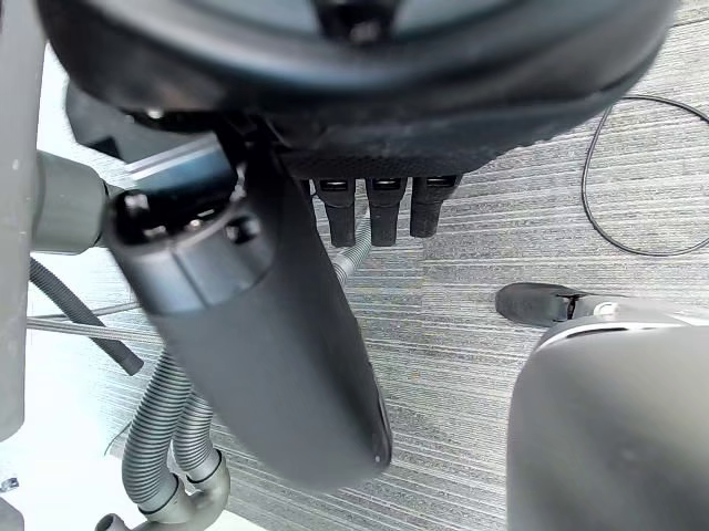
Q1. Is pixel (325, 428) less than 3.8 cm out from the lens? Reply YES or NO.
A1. NO

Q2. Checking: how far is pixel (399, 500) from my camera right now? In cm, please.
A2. Somewhere near 66.1 cm.

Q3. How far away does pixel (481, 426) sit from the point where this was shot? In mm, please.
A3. Roughly 598 mm.

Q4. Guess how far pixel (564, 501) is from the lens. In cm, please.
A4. Approximately 12.9 cm.

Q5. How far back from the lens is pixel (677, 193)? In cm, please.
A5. Its depth is about 48.3 cm.

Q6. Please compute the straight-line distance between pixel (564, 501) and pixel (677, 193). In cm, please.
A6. Somewhere around 55.8 cm.

